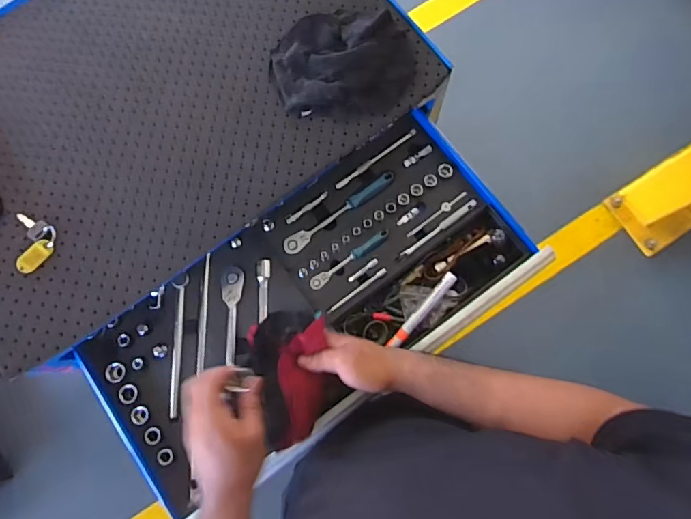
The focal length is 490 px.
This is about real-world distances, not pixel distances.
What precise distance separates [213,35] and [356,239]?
34.9cm

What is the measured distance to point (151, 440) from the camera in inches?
25.23

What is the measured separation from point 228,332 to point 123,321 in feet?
0.47

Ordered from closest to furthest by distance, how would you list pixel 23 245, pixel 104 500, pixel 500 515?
pixel 500 515, pixel 23 245, pixel 104 500

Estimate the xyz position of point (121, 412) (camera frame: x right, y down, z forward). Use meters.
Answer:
(-0.296, 0.202, 0.647)

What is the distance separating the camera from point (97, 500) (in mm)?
1622

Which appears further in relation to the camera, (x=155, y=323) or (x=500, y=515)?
(x=155, y=323)

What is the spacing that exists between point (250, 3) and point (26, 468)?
1591 mm

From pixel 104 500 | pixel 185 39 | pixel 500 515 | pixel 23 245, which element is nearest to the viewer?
pixel 500 515

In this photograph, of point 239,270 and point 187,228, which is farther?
point 239,270

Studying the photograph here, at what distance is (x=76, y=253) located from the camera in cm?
61.9

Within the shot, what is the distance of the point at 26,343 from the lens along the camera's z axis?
58.7 cm

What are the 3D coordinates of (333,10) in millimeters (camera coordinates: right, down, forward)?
(-17, -348, 680)

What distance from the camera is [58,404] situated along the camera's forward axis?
1.53 meters

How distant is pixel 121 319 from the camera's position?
0.67 metres

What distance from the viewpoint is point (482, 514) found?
0.972 ft

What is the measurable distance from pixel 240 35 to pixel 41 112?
0.29 metres

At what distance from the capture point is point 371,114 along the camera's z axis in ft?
2.10

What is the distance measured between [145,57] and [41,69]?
14.7 cm

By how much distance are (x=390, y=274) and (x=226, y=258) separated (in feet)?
0.78

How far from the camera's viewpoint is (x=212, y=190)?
24.83 inches

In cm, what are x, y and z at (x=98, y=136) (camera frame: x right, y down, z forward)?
(-33.1, -16.5, 65.4)

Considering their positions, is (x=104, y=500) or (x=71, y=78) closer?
(x=71, y=78)
